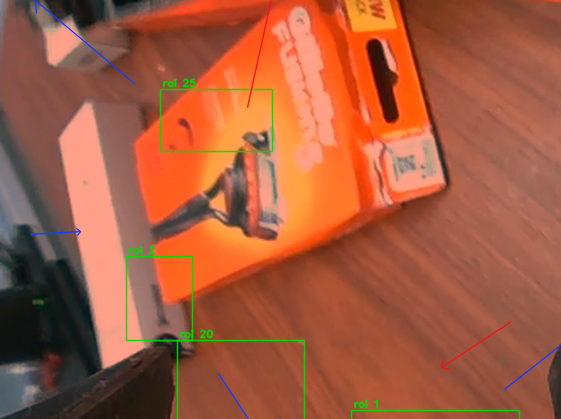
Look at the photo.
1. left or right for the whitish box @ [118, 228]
left
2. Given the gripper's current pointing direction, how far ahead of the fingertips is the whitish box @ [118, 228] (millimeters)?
197 mm
